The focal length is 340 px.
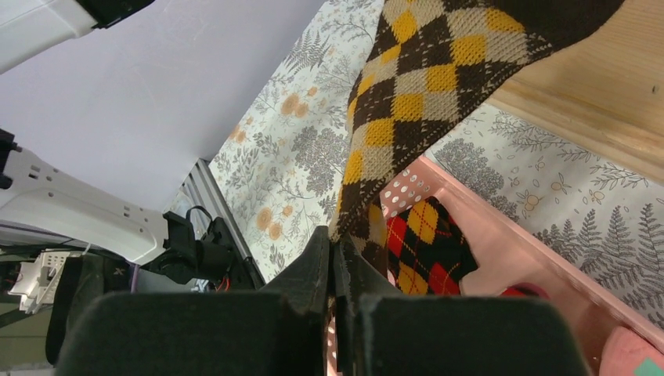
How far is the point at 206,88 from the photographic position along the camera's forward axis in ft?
2.328

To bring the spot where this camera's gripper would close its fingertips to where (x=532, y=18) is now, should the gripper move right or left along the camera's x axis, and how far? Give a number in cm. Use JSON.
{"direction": "right", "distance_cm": 6.4}

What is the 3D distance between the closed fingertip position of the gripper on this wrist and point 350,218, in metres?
0.031

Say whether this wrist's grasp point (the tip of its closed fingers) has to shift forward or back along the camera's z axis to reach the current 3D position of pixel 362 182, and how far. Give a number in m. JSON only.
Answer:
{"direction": "back", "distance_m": 0.033}

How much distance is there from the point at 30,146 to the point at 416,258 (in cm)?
70.4

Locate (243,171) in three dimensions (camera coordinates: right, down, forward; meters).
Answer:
(-0.178, -0.039, 0.660)

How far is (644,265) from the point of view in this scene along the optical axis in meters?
0.268

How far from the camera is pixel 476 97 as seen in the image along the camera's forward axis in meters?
0.112

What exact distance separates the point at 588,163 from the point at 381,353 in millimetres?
369

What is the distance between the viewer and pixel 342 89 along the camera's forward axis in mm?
557

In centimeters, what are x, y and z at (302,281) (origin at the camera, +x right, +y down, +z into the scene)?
(-0.8, 2.2, 8.4)

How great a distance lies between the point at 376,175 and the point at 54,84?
70.0 cm

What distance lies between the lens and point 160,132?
714 millimetres

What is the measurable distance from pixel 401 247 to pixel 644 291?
19.7 cm

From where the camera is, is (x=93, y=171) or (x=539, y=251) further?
(x=93, y=171)

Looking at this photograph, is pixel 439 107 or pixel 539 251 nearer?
pixel 439 107

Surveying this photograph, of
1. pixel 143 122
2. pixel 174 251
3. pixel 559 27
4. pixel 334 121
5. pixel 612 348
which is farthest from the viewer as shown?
pixel 143 122

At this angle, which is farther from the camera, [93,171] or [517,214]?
[93,171]

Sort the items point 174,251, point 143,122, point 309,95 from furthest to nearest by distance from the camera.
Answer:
point 143,122
point 309,95
point 174,251

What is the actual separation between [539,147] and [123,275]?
87.2 centimetres

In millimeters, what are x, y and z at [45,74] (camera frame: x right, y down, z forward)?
(-487, -196, 561)

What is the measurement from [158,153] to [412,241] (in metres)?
0.621

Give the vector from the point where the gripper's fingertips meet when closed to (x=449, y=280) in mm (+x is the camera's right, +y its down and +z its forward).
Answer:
(115, 71, 188)

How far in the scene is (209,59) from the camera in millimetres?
679

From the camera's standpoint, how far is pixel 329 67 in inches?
23.52

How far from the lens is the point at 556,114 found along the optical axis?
0.979 ft

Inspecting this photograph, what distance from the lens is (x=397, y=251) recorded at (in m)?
0.352
